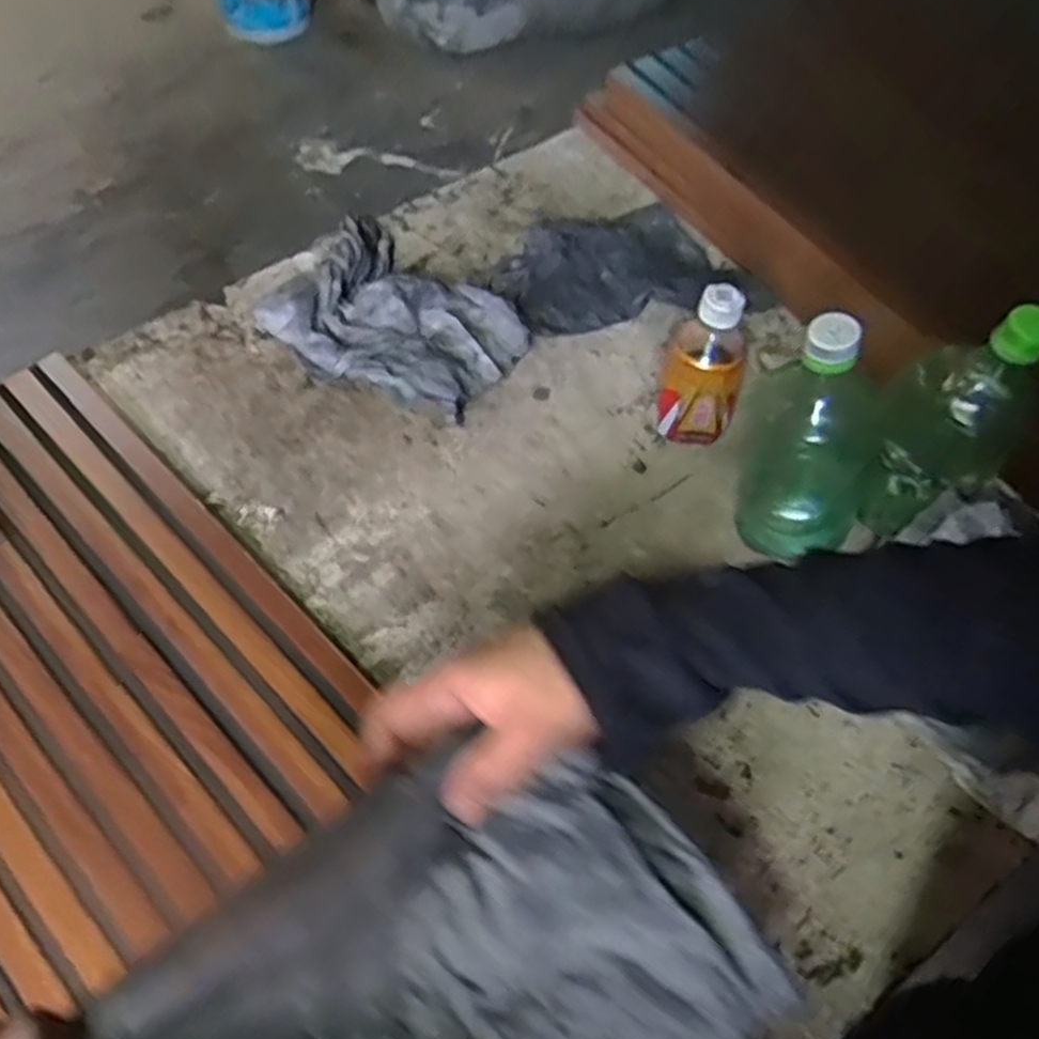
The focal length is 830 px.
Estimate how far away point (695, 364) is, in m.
0.63
